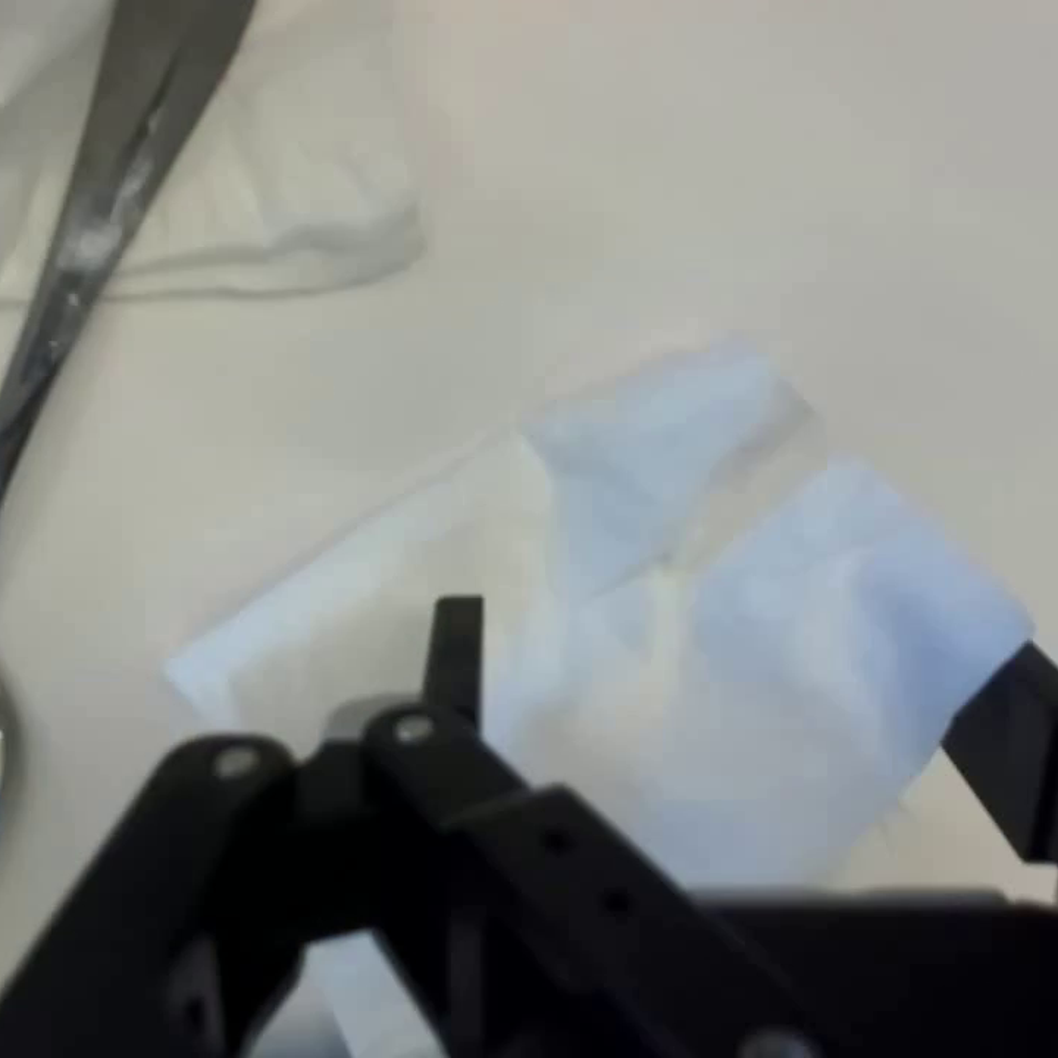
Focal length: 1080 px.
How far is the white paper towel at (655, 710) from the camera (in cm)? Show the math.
Physical size ≈ 9.8 cm
Opposite edges: (423, 487), (821, 871)
Size in pixels = √((821 - 423)² + (871 - 487)²) = 553 px
Depth = focal length · physical size / size in pixels = 1080 · 9.8 / 553 = 19.1 cm
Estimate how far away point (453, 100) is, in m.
0.176
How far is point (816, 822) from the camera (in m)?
0.188
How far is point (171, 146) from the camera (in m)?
0.165
